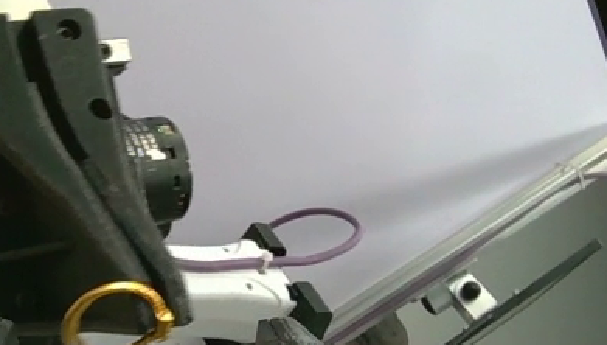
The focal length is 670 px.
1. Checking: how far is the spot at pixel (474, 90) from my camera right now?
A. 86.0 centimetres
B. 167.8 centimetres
A.
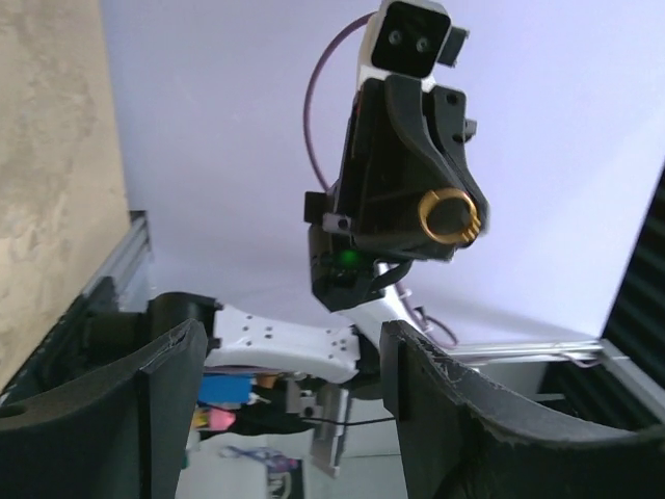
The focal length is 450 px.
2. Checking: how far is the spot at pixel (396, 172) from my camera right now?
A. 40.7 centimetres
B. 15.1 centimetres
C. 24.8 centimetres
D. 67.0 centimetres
C.
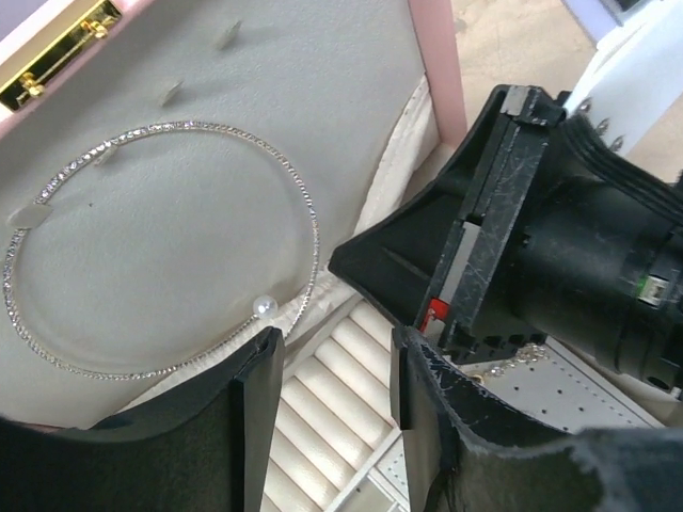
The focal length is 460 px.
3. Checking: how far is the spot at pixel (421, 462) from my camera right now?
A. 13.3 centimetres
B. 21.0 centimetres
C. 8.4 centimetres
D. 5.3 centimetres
C.
